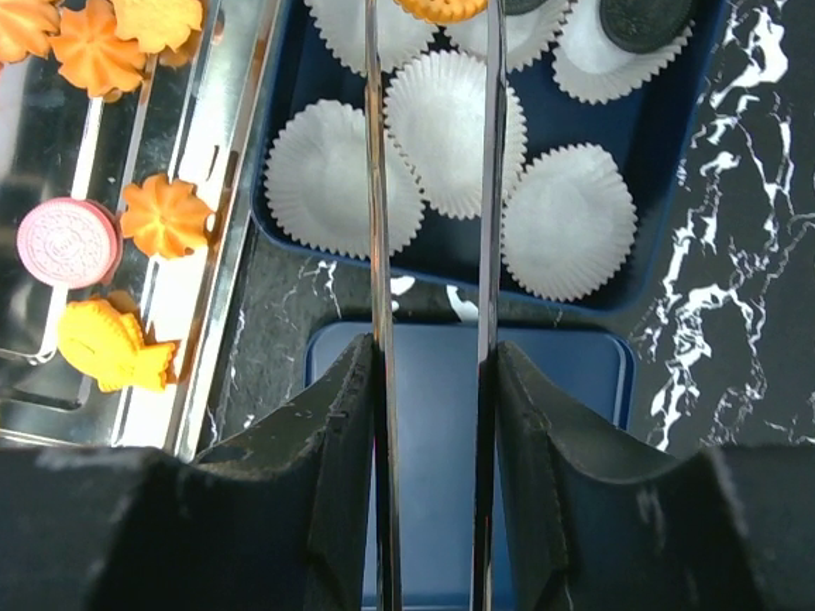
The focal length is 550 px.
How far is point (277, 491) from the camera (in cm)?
5.0
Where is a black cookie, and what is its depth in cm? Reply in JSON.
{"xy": [646, 4], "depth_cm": 26.6}
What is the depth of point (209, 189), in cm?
28.1
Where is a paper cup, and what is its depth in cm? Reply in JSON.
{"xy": [568, 219], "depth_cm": 30.0}
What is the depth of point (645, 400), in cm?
32.8
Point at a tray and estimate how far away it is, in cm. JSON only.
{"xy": [640, 127], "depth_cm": 29.6}
